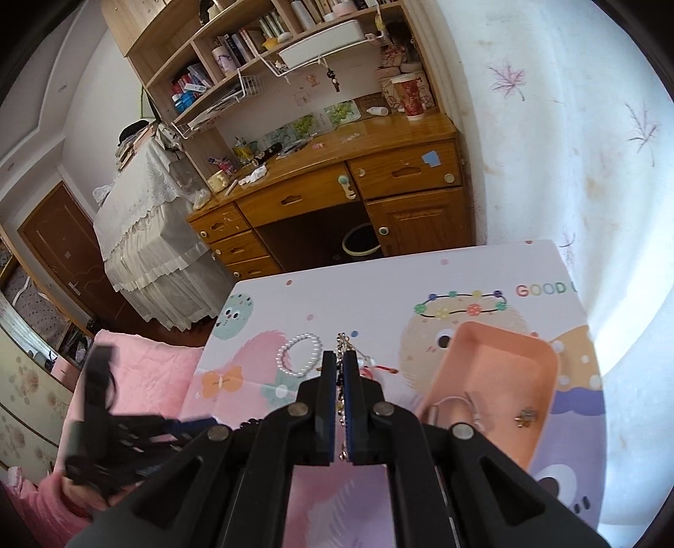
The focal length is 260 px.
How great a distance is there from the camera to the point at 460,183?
677mm

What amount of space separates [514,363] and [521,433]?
0.276ft

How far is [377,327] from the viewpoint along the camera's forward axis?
1.178 ft

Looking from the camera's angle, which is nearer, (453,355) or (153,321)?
(453,355)

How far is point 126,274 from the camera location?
1.46 metres

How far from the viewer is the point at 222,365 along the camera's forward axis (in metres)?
0.43

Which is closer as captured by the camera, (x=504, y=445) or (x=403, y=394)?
(x=504, y=445)

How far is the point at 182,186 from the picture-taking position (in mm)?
1091

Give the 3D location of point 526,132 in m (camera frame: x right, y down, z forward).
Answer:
(0.280, -0.234, 0.252)

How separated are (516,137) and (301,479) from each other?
22.03 inches

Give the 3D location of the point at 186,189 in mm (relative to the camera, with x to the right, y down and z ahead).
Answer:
(-801, -533, 1117)

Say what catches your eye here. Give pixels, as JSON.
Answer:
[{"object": "bangle", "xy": [455, 407]}]

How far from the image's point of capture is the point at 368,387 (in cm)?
9.7

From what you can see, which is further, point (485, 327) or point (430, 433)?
point (485, 327)

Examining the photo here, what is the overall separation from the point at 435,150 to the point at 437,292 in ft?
1.63

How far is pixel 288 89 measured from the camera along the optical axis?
966mm

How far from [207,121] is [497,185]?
1.12 m

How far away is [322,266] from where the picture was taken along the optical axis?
1.50 metres
